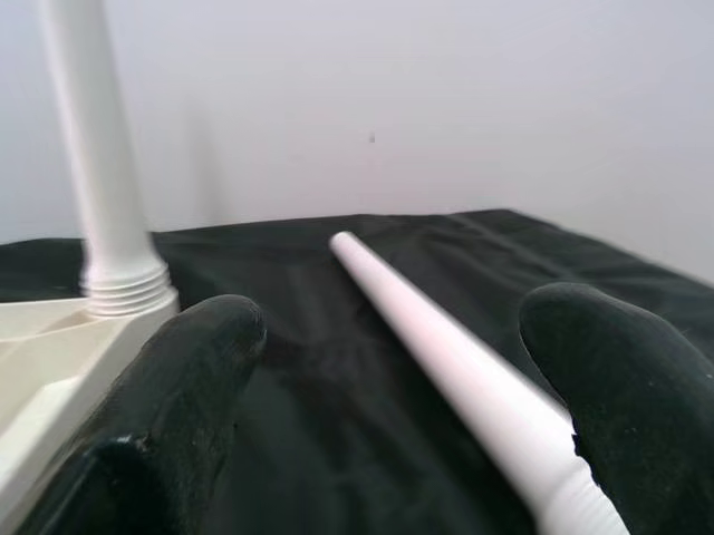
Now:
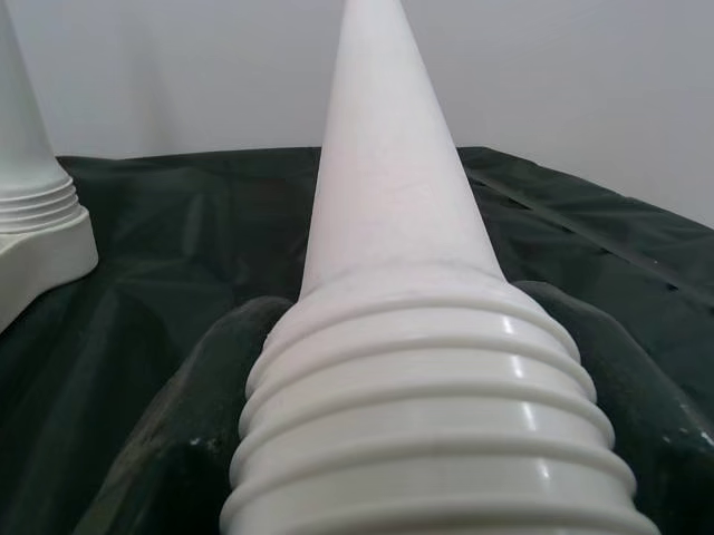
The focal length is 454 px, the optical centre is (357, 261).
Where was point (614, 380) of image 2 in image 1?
on the gripper
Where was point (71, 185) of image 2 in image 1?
[166, 272]
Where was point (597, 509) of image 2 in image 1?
out of view
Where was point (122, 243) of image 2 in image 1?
hidden
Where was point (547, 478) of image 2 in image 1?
out of view
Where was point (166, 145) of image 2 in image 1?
[219, 213]
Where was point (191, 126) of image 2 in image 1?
[241, 196]
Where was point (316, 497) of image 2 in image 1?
out of view
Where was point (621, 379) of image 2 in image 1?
on the gripper
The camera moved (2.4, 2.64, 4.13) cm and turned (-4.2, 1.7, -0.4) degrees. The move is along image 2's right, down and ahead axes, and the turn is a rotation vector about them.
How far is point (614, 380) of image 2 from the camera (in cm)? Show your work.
Match in image 1: it moves with the camera, so can't triangulate
Depth ≈ 6.4 cm
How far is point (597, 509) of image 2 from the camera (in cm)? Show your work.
Match in image 1: out of view, so can't triangulate
Depth ≈ 5.1 cm
